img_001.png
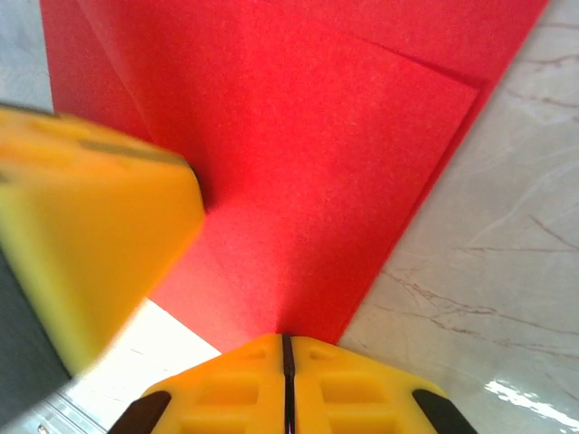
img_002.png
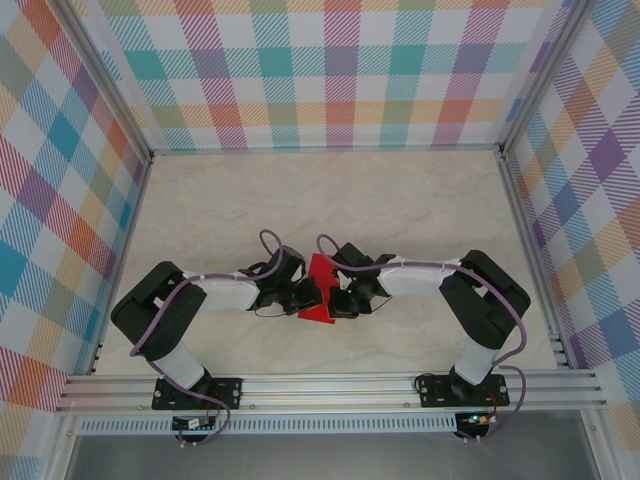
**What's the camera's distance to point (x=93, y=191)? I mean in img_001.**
Maybe 5.3 cm.

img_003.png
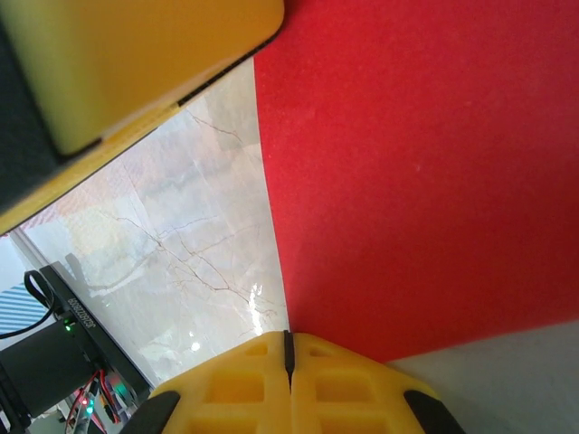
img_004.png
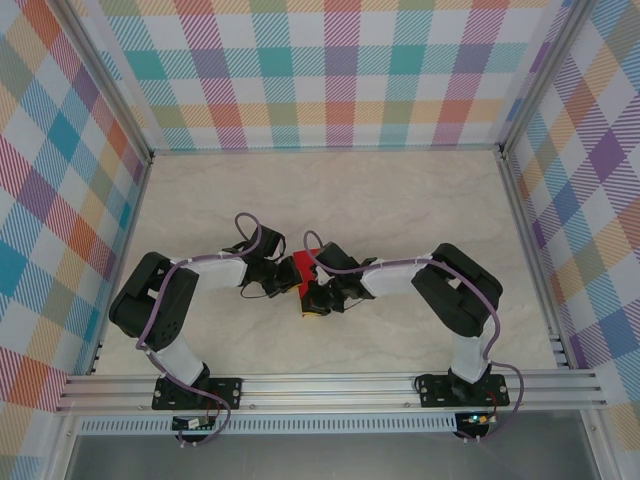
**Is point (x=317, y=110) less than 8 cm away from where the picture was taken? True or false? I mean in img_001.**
true

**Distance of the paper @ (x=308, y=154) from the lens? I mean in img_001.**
Around 6.4 cm.

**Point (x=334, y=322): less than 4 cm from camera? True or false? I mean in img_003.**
false

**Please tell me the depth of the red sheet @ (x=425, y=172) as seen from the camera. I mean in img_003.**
The red sheet @ (x=425, y=172) sits about 5.1 cm away.

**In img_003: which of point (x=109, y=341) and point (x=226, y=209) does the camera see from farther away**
point (x=109, y=341)

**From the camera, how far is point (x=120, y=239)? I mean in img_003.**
16.5 cm or so.

